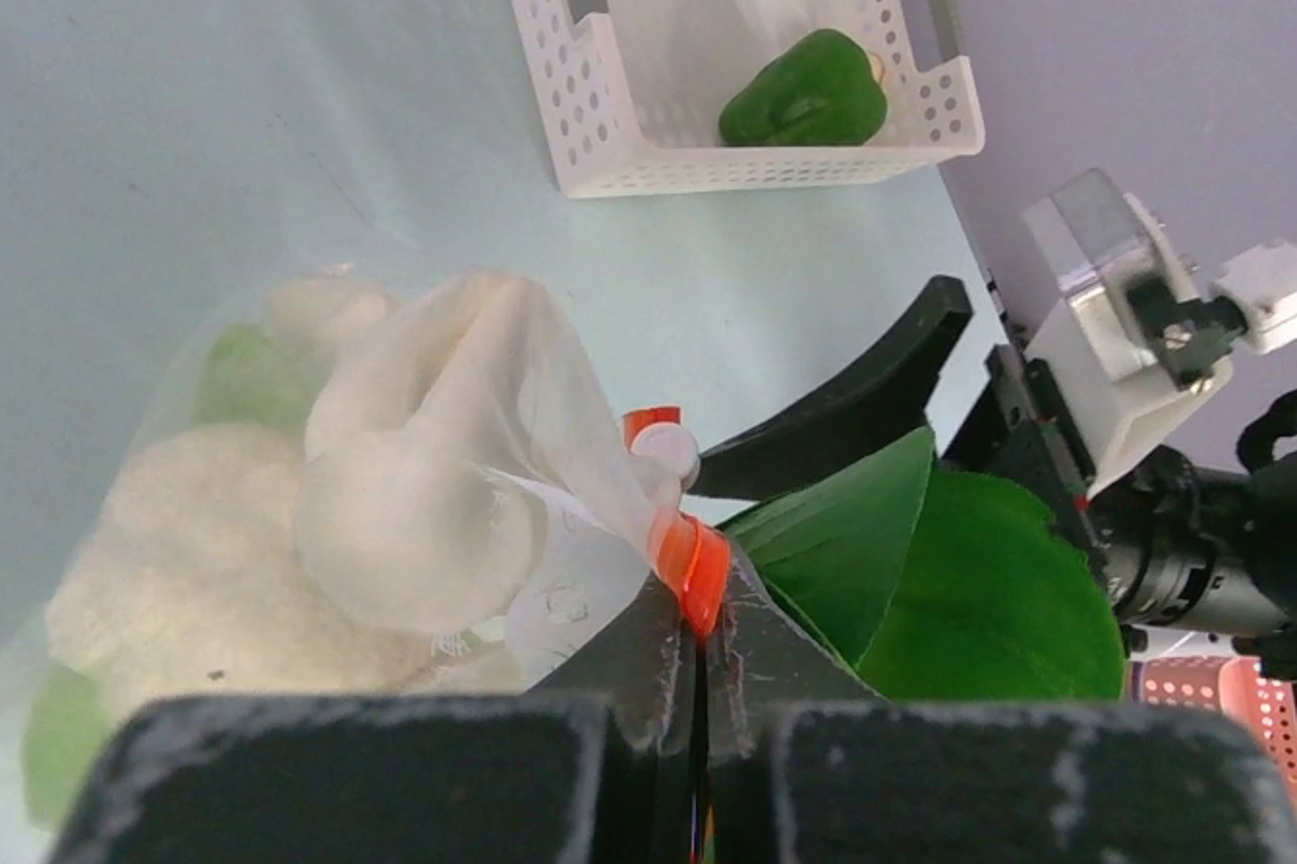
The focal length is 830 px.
width (the green leaf at (256, 389)) - 3.8cm
depth order the white basket vs the green leafy food at (68, 727) - farther - the white basket
